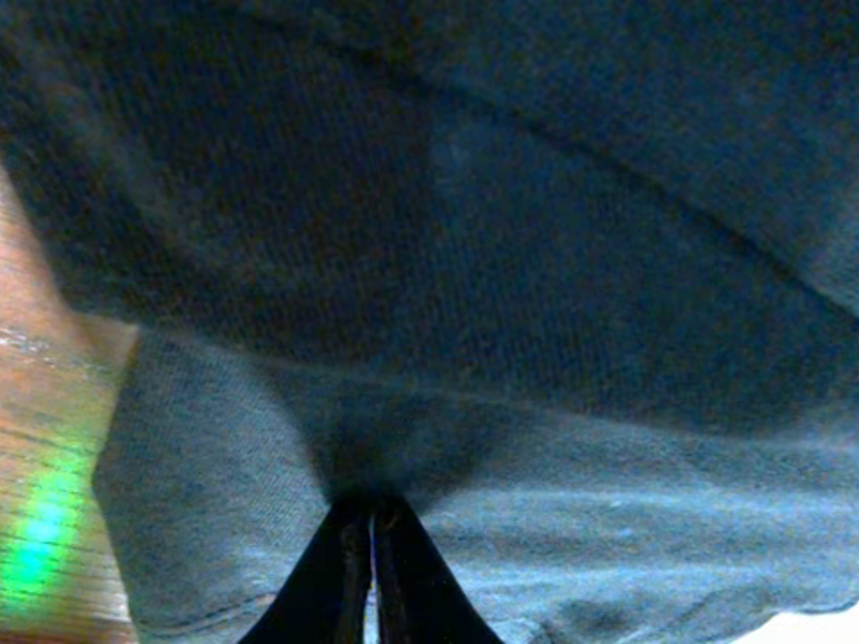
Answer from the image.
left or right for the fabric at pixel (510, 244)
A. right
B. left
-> A
